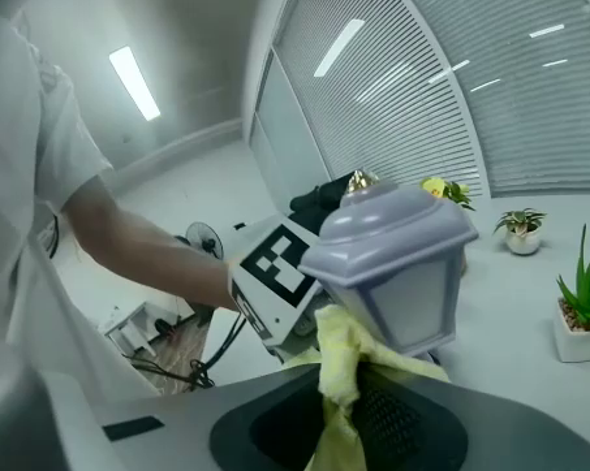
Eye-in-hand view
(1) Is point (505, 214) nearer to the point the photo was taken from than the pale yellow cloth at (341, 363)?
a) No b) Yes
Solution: a) No
